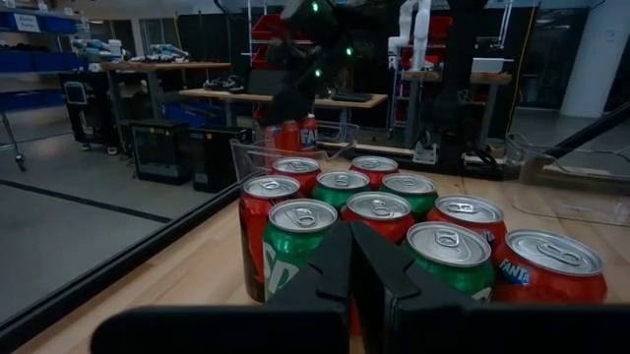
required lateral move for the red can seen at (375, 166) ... right
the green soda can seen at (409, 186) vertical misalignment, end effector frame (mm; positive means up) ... -58
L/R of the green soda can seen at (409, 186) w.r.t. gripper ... right
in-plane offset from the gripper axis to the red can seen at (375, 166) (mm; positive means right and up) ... [57, -57]
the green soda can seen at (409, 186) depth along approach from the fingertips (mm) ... 199
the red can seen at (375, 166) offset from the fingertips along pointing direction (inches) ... 10.2
